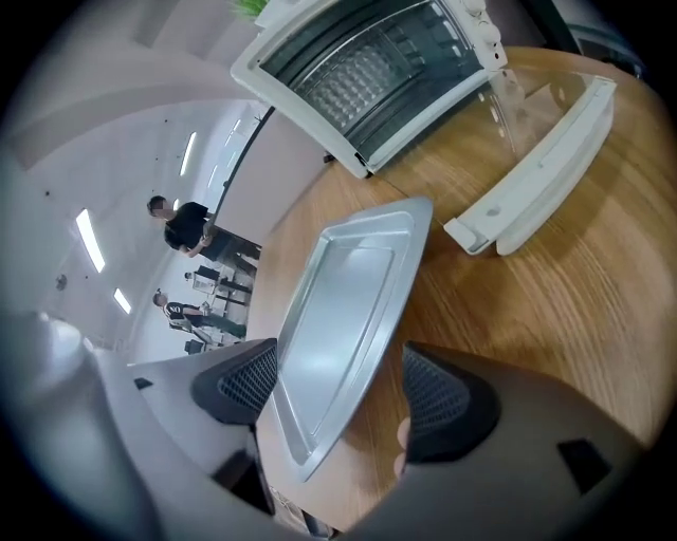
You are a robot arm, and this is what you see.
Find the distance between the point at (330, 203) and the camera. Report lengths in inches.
Around 14 in.

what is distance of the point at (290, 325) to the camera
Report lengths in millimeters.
Around 264 mm.

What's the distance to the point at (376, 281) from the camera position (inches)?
Around 7 in.

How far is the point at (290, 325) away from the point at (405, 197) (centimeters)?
Around 27 cm.

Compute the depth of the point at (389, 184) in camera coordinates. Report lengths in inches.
Around 9 in.

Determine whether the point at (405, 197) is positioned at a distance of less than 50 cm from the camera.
Yes.

